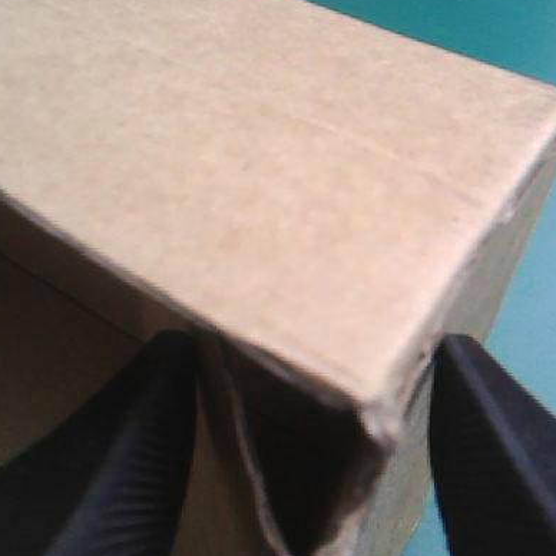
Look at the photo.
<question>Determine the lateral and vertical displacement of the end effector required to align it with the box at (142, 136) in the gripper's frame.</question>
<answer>left: 3.1cm / up: 3.9cm</answer>
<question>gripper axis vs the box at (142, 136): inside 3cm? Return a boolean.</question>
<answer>false</answer>
